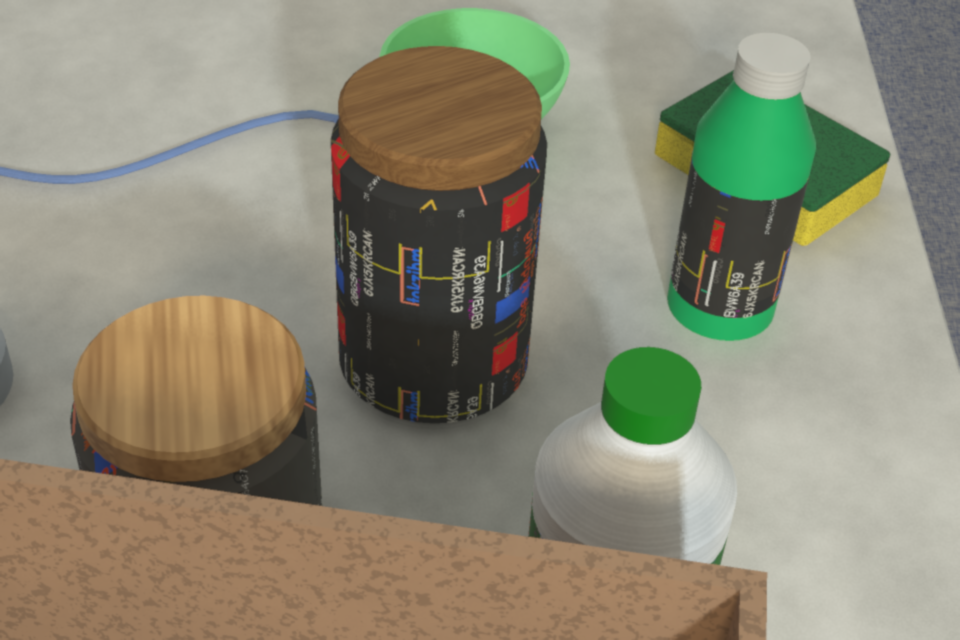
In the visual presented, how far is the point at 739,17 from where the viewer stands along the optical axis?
88.8cm

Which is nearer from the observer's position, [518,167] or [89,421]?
[89,421]

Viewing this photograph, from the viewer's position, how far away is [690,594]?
374 millimetres

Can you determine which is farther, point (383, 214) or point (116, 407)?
point (383, 214)

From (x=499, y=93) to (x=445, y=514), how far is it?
174 mm

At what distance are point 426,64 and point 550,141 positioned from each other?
218 millimetres

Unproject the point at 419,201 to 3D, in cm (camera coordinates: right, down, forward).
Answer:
(-2.3, -4.5, 54.5)

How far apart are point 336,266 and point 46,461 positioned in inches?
5.84

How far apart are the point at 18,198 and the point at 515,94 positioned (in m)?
0.30

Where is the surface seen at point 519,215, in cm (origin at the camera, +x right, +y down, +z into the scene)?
(1.5, -4.1, 56.5)

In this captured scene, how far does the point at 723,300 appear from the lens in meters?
0.66

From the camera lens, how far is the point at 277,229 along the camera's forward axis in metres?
0.73

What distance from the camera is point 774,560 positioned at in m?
0.59

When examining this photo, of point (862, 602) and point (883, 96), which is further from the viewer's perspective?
point (883, 96)

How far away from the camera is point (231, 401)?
50.6cm

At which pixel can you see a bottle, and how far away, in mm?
(637, 467), 449 mm

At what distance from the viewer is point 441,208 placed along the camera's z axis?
54.4 cm

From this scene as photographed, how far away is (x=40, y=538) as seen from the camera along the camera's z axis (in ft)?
1.32
